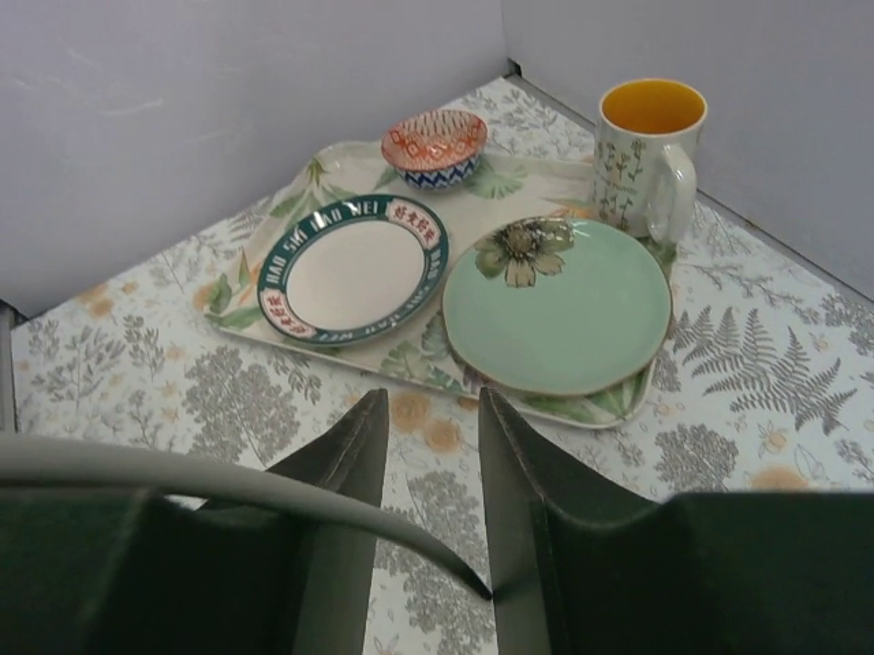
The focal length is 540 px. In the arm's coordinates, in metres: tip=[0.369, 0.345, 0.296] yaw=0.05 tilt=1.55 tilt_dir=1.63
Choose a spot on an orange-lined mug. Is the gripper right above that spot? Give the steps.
Orange-lined mug: pixel (645, 184)
Where the gripper would land: (508, 614)
Error right in the picture: about 0.150 m
Error up in the picture: about 0.317 m
Picture right, in the arm's axes = (cos(yaw), sin(yaw)) = (cos(0.05), sin(0.05)) = (0.999, 0.050)
Picture up, in the arm's axes = (-sin(yaw), cos(yaw)) = (-0.050, 0.999)
Move = error right * picture right + error up * picture up = 0.150 * (0.999, 0.050) + 0.317 * (-0.050, 0.999) = (0.134, 0.324) m
New position = tip + move = (0.369, 0.345) + (0.134, 0.324) = (0.503, 0.669) m
Length of the move = sqrt(0.134^2 + 0.324^2) = 0.351 m
Lined up (within 0.02 m)? 0.351 >= 0.02, so no
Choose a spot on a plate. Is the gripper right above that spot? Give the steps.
Plate: pixel (359, 265)
Where the gripper would land: (508, 614)
Error right in the picture: about -0.128 m
Error up in the picture: about 0.327 m
Picture right, in the arm's axes = (cos(yaw), sin(yaw)) = (cos(0.05), sin(0.05)) = (0.999, 0.050)
Picture up, in the arm's axes = (-sin(yaw), cos(yaw)) = (-0.050, 0.999)
Move = error right * picture right + error up * picture up = -0.128 * (0.999, 0.050) + 0.327 * (-0.050, 0.999) = (-0.144, 0.320) m
New position = tip + move = (0.369, 0.345) + (-0.144, 0.320) = (0.225, 0.665) m
Length of the move = sqrt((-0.144)^2 + 0.320^2) = 0.351 m
Lined up (within 0.02 m)? 0.351 >= 0.02, so no
